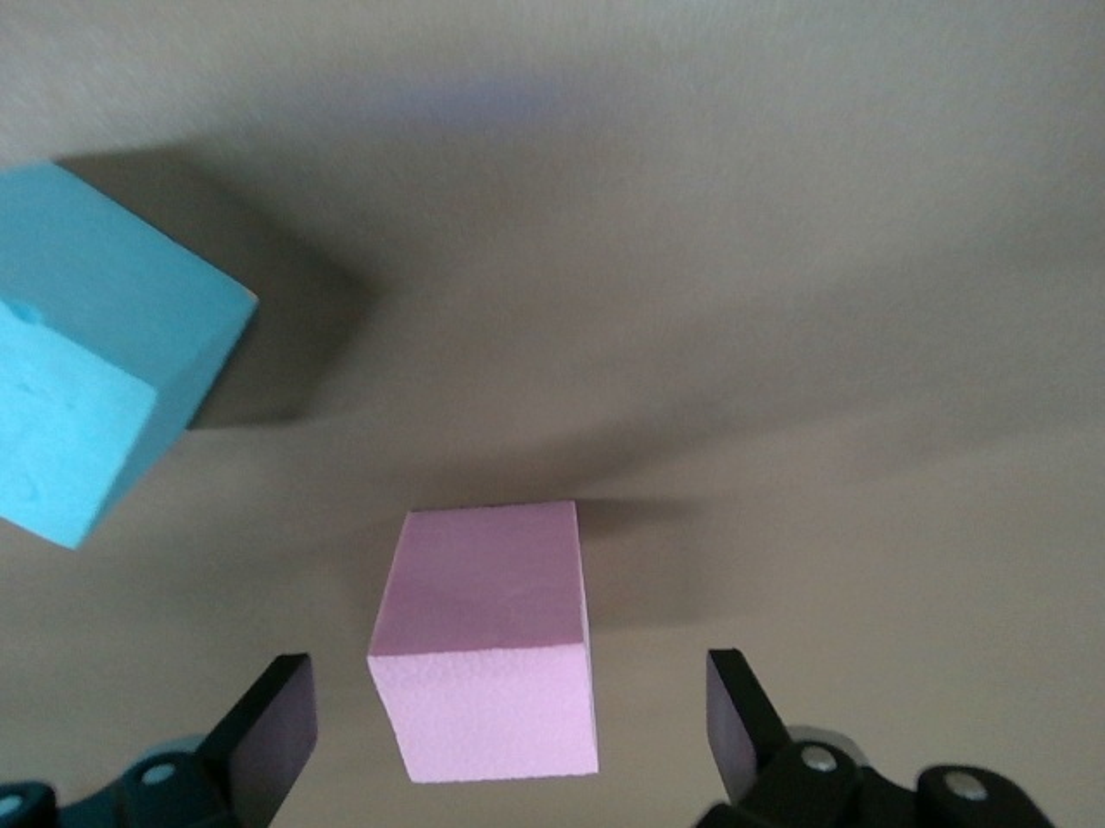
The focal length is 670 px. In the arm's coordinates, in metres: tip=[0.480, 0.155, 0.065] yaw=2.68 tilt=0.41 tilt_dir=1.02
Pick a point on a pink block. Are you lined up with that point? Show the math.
Pink block: at (489, 637)
Spot straight below the gripper: (530, 488)
Error right in the image ~ -0.008 m
Error up in the image ~ -0.007 m
Image right, in the arm's axes = (cos(yaw), sin(yaw)) = (cos(2.68), sin(2.68)) = (-0.895, 0.445)
Image up, in the arm's axes = (-sin(yaw), cos(yaw)) = (-0.445, -0.895)
Move = error right * image right + error up * image up = -0.008 * (-0.895, 0.445) + (-0.007) * (-0.445, -0.895) = (0.010, 0.003) m
New position = tip + move = (0.480, 0.155) + (0.010, 0.003) = (0.490, 0.158) m
Length of the move = sqrt(0.010**2 + 0.003**2) = 0.010 m
Lined up (within 0.02 m)? 0.010 < 0.02, so yes
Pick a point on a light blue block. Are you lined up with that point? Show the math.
Light blue block: at (95, 347)
Spot straight below the gripper: (530, 488)
Error right in the image ~ -0.087 m
Error up in the image ~ 0.076 m
Image right, in the arm's axes = (cos(yaw), sin(yaw)) = (cos(2.68), sin(2.68)) = (-0.895, 0.445)
Image up, in the arm's axes = (-sin(yaw), cos(yaw)) = (-0.445, -0.895)
Move = error right * image right + error up * image up = -0.087 * (-0.895, 0.445) + 0.076 * (-0.445, -0.895) = (0.044, -0.107) m
New position = tip + move = (0.480, 0.155) + (0.044, -0.107) = (0.524, 0.048) m
Length of the move = sqrt(0.044**2 + (-0.107)**2) = 0.116 m
Lined up (within 0.02 m)? 0.116 >= 0.02, so no
